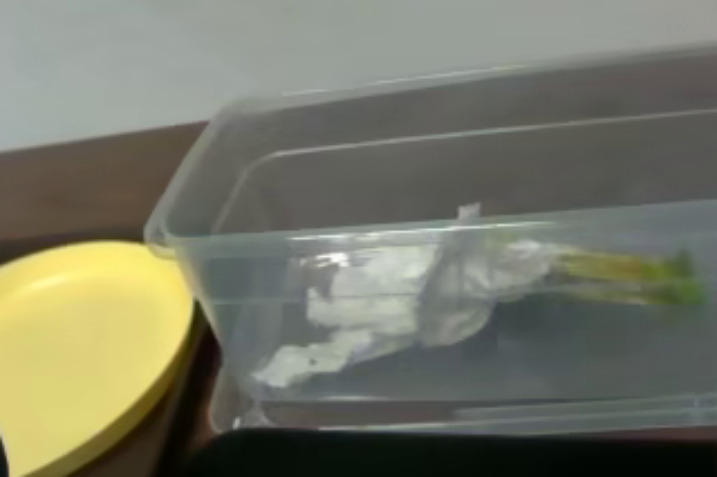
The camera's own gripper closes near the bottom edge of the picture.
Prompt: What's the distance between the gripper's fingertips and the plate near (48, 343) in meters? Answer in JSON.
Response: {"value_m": 0.352}

